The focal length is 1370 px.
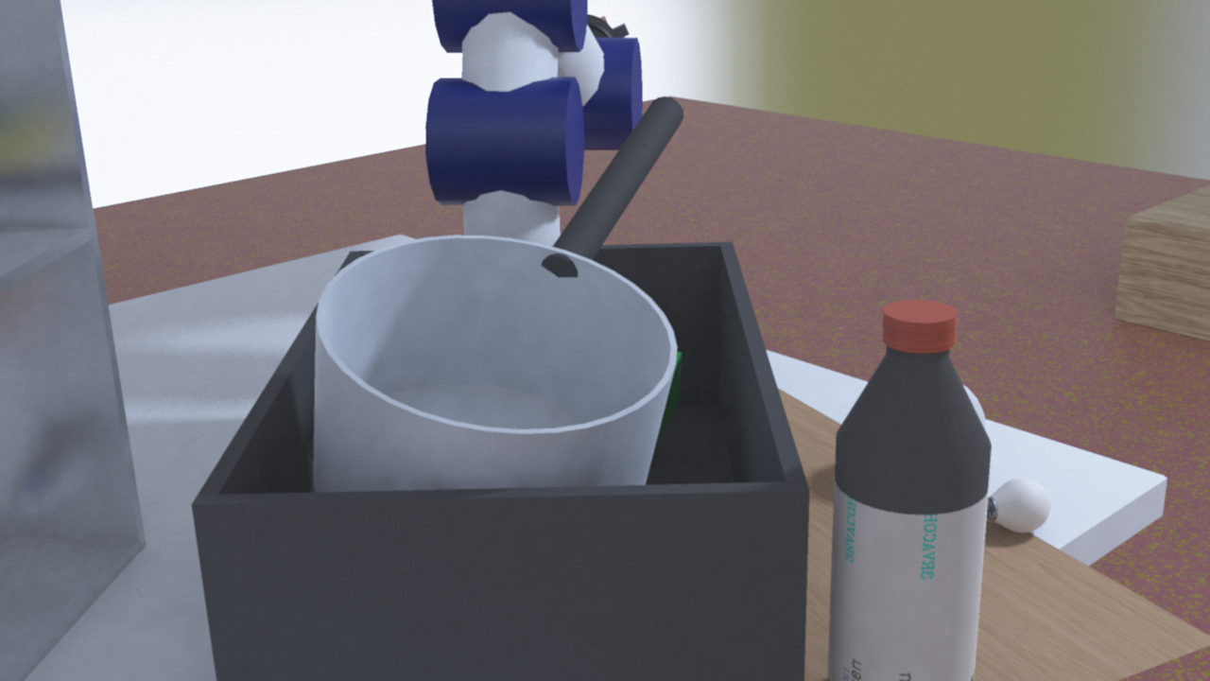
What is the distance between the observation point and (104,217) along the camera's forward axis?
506.7cm

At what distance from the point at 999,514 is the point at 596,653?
0.941 feet

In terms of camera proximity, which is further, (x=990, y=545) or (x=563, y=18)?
(x=563, y=18)

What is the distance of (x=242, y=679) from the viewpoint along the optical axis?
1.994 ft

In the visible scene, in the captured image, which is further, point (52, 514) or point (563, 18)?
point (563, 18)

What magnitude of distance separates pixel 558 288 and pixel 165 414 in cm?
39.6

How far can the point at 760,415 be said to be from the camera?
0.685 m

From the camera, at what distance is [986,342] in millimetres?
3584

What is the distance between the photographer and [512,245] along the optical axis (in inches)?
28.30

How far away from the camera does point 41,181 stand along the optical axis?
2.365 feet

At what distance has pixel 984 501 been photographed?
0.579 meters

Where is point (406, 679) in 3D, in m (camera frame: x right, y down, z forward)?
(-0.088, 0.150, 0.608)

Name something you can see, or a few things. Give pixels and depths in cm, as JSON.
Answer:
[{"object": "bottle", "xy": [909, 512], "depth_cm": 56.4}]

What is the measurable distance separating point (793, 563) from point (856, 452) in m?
0.056

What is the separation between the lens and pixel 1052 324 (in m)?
3.701

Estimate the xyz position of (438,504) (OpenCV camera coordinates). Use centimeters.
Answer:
(-7.0, 6.9, 57.8)

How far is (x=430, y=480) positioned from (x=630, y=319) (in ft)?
0.513

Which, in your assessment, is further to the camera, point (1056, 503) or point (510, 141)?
point (510, 141)
